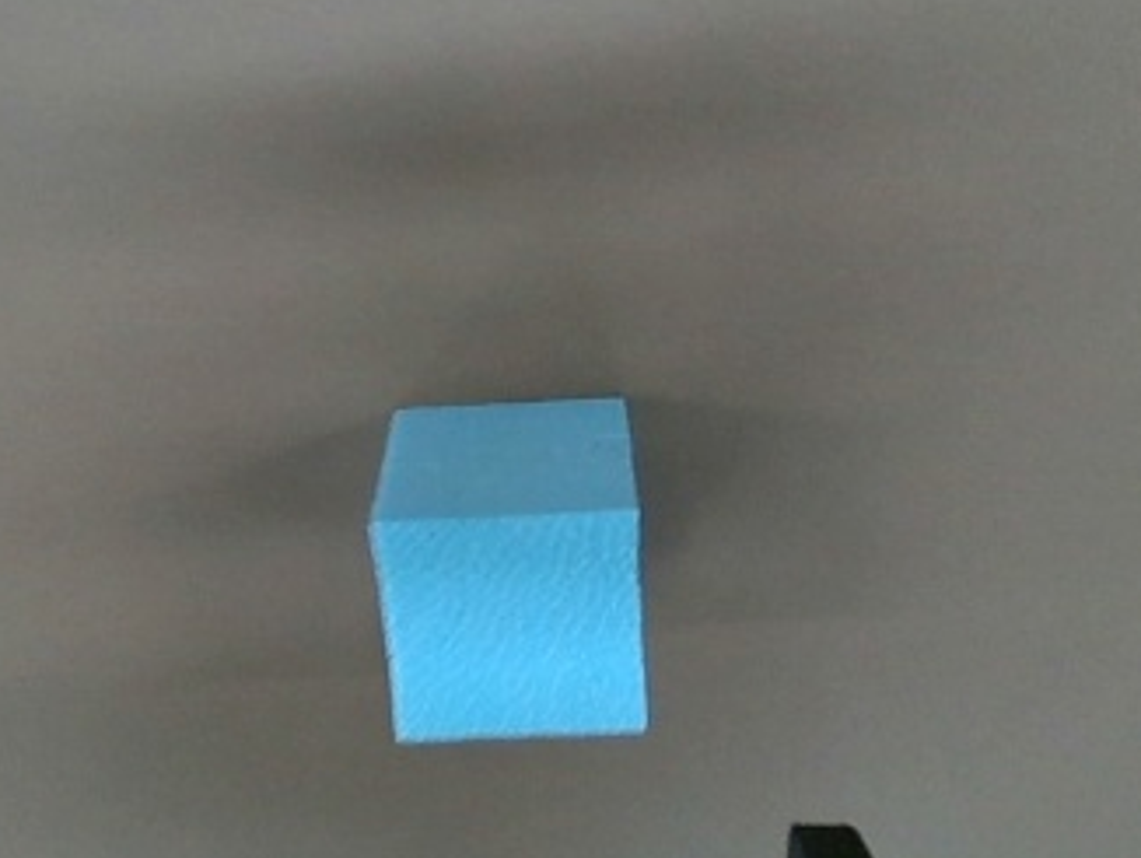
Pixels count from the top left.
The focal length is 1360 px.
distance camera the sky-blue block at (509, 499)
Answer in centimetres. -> 29.6
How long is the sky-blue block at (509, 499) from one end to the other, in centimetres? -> 8.1
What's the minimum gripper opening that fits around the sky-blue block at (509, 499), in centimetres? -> 5.6
